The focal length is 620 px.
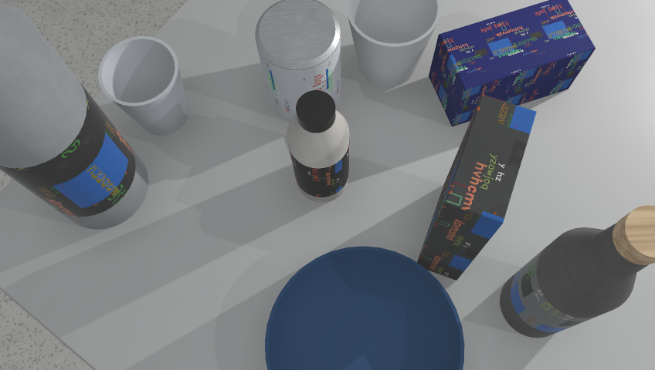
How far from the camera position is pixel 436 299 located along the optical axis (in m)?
0.531

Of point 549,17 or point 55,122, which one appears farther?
point 549,17

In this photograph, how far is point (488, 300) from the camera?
55.9 centimetres

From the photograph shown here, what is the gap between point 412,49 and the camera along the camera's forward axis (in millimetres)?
559

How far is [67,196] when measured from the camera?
506 millimetres

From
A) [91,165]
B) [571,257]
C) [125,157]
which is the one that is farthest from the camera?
[125,157]

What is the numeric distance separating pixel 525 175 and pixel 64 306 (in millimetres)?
448

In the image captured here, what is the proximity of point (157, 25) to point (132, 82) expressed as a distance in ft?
3.095

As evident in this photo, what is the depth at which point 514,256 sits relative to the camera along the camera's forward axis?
572mm

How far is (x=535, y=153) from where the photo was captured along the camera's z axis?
60.8 cm

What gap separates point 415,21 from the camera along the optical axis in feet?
2.010

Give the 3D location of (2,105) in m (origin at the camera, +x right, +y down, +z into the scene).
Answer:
(-0.198, -0.048, 0.378)

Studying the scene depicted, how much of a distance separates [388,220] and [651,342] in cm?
25.2

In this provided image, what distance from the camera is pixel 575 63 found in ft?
1.894

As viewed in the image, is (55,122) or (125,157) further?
(125,157)

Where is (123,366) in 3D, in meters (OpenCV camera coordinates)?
(-0.180, 0.160, 0.547)

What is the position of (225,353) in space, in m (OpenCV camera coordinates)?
(-0.090, 0.149, 0.549)

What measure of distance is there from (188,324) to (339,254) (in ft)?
0.496

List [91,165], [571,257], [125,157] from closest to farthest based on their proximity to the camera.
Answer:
[571,257] < [91,165] < [125,157]

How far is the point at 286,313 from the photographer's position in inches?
21.00

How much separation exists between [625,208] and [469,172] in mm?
257

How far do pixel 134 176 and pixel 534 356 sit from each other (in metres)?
0.390
